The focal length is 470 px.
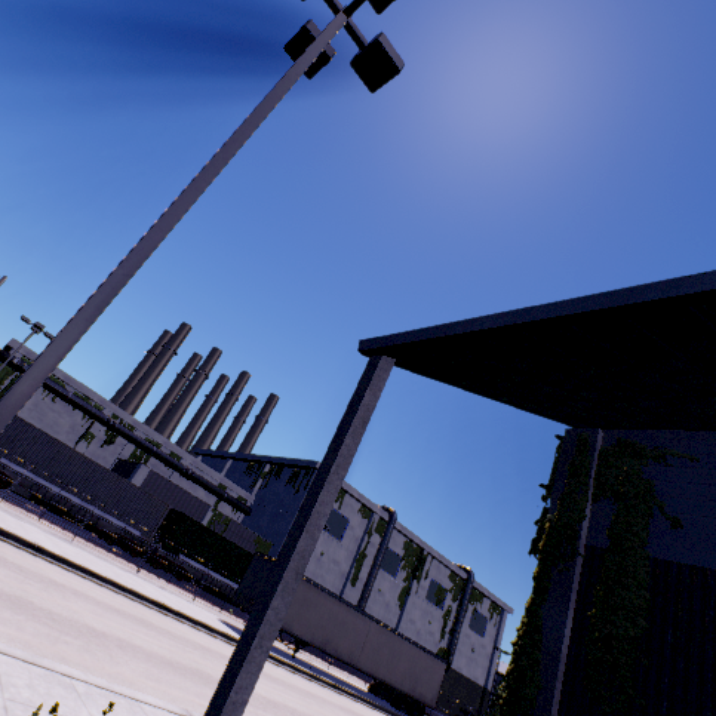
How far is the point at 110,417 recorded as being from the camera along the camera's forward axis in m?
45.7

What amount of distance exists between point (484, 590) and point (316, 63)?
72429 millimetres

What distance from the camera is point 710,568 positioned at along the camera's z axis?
8212 mm

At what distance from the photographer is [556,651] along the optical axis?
8.61 meters

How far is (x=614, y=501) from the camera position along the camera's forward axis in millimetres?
9681

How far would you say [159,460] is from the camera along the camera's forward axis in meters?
48.8

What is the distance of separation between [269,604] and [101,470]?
30.3 m

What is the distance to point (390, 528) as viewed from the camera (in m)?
56.0

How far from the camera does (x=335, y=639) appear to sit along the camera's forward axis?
27136 mm

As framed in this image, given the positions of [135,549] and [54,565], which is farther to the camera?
[135,549]

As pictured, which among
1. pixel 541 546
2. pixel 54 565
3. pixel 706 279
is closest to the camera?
pixel 706 279

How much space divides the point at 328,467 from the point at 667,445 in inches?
288

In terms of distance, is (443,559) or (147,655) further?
(443,559)

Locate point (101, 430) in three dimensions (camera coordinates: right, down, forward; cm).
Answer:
(-2620, 736, 4608)

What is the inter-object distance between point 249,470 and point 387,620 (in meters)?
23.9

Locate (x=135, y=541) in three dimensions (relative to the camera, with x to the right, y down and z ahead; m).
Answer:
(-15.35, 12.55, 31.58)

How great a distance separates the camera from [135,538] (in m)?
31.3

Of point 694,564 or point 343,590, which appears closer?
point 694,564

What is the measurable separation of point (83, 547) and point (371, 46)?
26.9 m

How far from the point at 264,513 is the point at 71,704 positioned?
5061cm

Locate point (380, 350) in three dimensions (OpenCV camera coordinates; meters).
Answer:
(0.27, -0.11, 6.72)

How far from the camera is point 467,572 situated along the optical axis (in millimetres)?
65682

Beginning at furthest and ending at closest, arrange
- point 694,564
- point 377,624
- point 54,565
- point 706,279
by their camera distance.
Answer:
1. point 377,624
2. point 54,565
3. point 694,564
4. point 706,279
